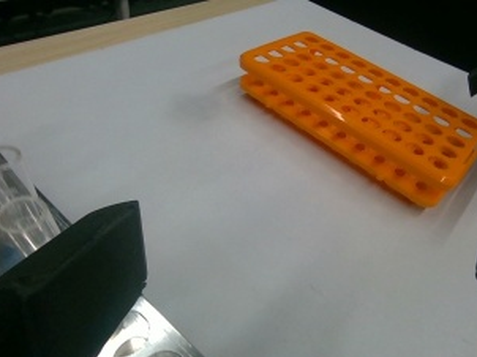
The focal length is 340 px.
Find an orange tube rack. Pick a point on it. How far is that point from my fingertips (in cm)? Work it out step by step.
Where the fingertips would meet: pixel (308, 212), depth ~ 11.4 cm
Orange tube rack: pixel (406, 136), depth ~ 30.3 cm
Forward = object depth - fingertip depth = 30.3 - 11.4 = 18.9 cm
Right of the fingertips ~ 10.3 cm
Down from the fingertips ~ -5.5 cm
Total distance = sqrt(forward**2 + right**2 + down**2) = sqrt(18.9**2 + 10.3**2 + (-5.5)**2) = 22.2 cm
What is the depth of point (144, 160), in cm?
29.6
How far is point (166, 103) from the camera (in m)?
0.355
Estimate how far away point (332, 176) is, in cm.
32.3
